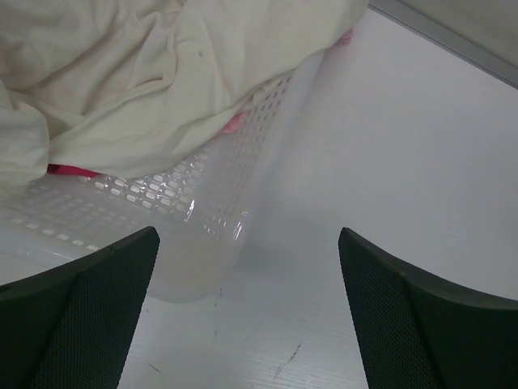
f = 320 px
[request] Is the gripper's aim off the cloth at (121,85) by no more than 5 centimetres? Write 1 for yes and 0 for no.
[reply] 0
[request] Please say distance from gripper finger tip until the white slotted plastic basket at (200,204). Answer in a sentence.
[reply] It's 18.4 centimetres.
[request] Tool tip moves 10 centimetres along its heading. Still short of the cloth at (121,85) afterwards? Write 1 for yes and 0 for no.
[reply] 1
